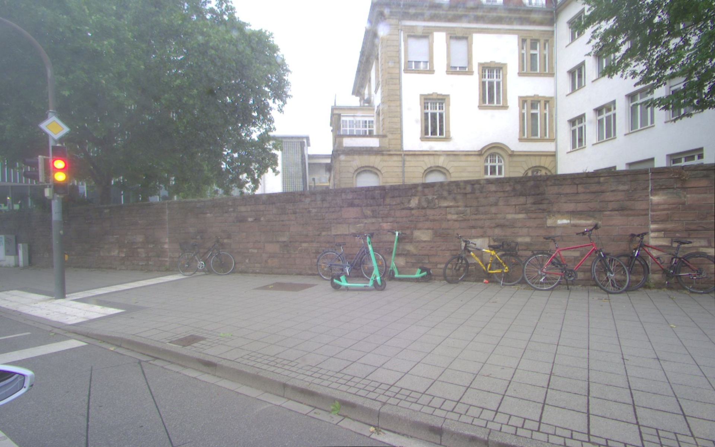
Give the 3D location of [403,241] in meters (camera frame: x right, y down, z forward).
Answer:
(1.11, 0.25, 8.95)

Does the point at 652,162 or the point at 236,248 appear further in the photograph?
the point at 652,162

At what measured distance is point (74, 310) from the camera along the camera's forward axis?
7.16 m

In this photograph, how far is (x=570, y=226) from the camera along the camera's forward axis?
298 inches

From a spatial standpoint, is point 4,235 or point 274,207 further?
point 4,235

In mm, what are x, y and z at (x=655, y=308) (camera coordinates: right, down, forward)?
(4554, 1157, 5586)

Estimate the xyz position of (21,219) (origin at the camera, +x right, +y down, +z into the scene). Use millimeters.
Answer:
(-14979, -441, 16252)

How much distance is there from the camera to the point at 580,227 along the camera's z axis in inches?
295

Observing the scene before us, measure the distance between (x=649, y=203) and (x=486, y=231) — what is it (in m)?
2.99

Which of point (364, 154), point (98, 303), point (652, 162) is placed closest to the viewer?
point (98, 303)

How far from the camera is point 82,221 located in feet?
46.6

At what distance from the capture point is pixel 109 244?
536 inches

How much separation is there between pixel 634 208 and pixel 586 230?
0.89 meters

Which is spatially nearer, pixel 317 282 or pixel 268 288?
pixel 268 288

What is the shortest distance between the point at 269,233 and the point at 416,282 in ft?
14.9

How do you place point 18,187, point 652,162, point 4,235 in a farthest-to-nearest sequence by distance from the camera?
point 18,187
point 652,162
point 4,235

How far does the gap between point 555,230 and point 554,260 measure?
0.87 metres

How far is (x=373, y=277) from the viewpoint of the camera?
7590 millimetres

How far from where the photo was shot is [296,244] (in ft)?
33.4

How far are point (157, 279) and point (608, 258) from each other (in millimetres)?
10950

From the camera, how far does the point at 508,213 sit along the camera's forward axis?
7.98 m

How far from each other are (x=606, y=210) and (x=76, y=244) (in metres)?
17.7

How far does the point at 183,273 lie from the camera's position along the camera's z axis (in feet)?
36.3
